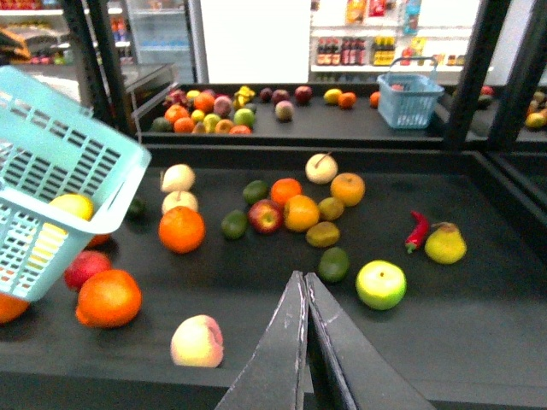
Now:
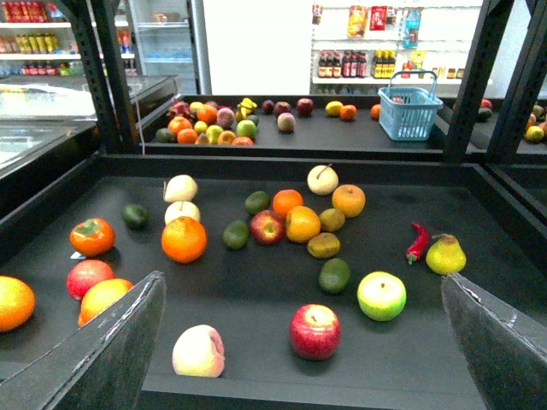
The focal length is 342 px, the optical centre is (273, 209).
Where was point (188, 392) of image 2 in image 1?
[186, 382]
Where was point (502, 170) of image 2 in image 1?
[502, 158]
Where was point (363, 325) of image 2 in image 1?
[362, 314]
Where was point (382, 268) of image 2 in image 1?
[381, 257]
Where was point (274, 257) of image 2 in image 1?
[273, 247]
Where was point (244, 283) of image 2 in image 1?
[242, 272]
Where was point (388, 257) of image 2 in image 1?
[387, 246]
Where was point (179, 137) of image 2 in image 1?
[176, 127]
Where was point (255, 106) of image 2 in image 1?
[252, 94]
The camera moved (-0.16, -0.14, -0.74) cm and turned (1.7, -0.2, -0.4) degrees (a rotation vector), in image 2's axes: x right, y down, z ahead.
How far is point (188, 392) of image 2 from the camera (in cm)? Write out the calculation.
Match in image 1: (186, 382)
Lens distortion: small
Corrected for the turn = (186, 382) rotated by (-1.7, 0.2, 0.4) degrees = (185, 394)
Shift in x = 185 - 188 = -3 px, too small to triangulate
Depth ≈ 41.8 cm
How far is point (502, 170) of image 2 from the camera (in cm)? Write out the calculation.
Match in image 1: (502, 158)
Lens distortion: small
Corrected for the turn = (502, 158) rotated by (-1.7, 0.2, 0.4) degrees = (503, 170)
Shift in x = 503 - 502 = 1 px, too small to triangulate
Depth ≈ 100.9 cm
